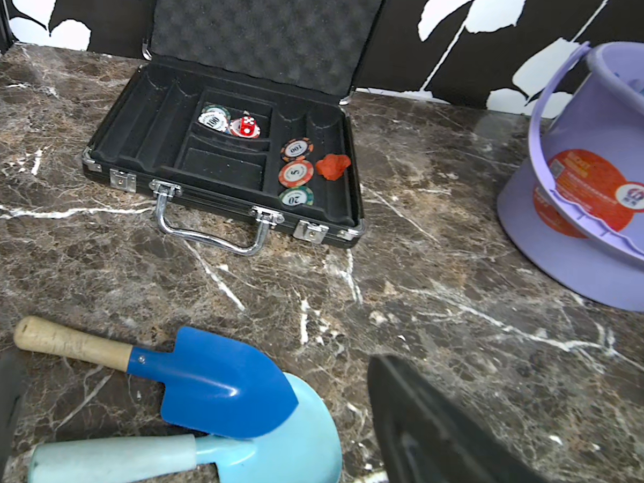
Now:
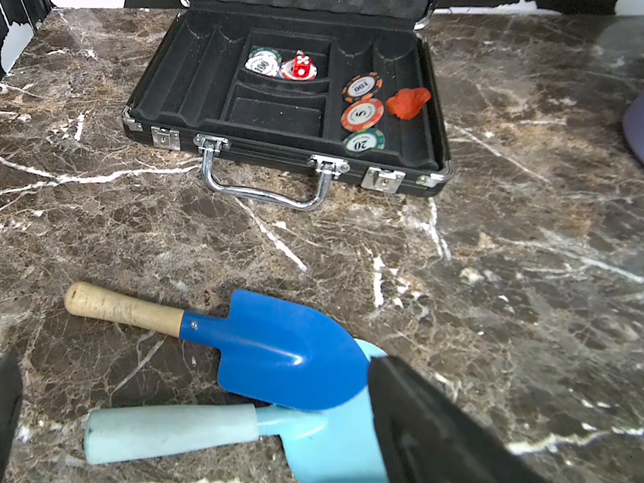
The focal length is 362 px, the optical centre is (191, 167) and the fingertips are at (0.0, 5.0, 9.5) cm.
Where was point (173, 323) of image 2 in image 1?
[122, 358]
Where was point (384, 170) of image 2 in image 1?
[312, 223]
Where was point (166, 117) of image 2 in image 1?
[124, 161]
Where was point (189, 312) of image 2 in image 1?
[137, 347]
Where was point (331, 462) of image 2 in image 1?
out of view
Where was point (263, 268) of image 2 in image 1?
[206, 307]
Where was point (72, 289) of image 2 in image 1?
[22, 323]
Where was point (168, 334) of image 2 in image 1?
[115, 368]
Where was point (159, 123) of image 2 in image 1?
[118, 166]
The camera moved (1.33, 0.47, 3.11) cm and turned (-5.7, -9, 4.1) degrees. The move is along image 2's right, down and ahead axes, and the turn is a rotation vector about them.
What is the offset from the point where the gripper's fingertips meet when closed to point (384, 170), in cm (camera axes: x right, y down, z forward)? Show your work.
Match in image 1: (312, 223)
Lens distortion: small
Without the rotation = (312, 223) rotated by (5.7, 9, -4.1) degrees = (380, 178)
Parallax in y = 178 − 170 = 8 px, too small to triangulate
Estimated depth ≈ 29.7 cm
Right of the camera = (x − centre x) × depth / focal length = (384 − 191) × 29.7 / 362 = 15.8 cm
Down from the camera = (y − centre y) × depth / focal length = (170 − 167) × 29.7 / 362 = 0.2 cm
From the fingertips = (right, down, depth) − fingertips = (15.8, 0.2, 29.7) − (0.0, 5.0, 9.5) = (15.8, -4.8, 20.2) cm
If I closed now, would that point be between the fingertips? no
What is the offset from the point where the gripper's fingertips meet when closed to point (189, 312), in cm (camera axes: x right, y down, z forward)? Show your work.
Match in image 1: (137, 347)
Lens distortion: small
Without the rotation = (137, 347) rotated by (5.7, 9, -4.1) degrees = (206, 304)
Parallax in x = 206 − 189 = 17 px
Pixels from centre = 206 − 191 = 15 px
Depth = (focal length × move right − pixels from centre × move ahead) / parallax = (362 × 1.33 − 15 × 3.11) / 17 = (481.46 − 46.65) / 17 = 434.81 / 17 = 25.6 cm
Right of the camera ≈ -0.1 cm
Down from the camera ≈ 9.6 cm
From the fingertips = (right, down, depth) − fingertips = (-0.1, 9.6, 25.6) − (0.0, 5.0, 9.5) = (-0.1, 4.6, 16.1) cm
If I closed now, would that point be between the fingertips? no
